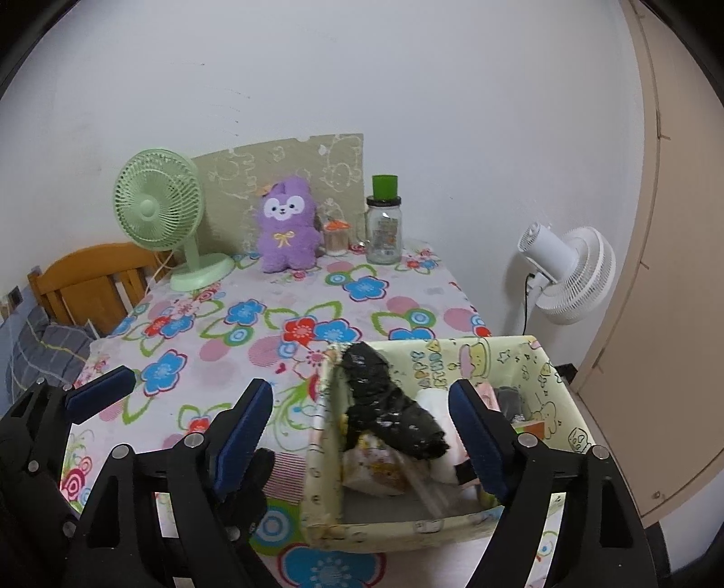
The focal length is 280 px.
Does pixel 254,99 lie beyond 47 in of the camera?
no
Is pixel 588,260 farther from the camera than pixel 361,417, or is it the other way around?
Probably pixel 588,260.
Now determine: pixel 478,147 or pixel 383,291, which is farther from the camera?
The farther one is pixel 478,147.
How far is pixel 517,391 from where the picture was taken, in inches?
8.5 in or so.
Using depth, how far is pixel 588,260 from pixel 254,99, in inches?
About 35.0 in, straight-line.
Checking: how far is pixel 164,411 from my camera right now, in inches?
I'd say 10.8 in.
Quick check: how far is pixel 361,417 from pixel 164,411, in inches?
Close to 10.6 in.
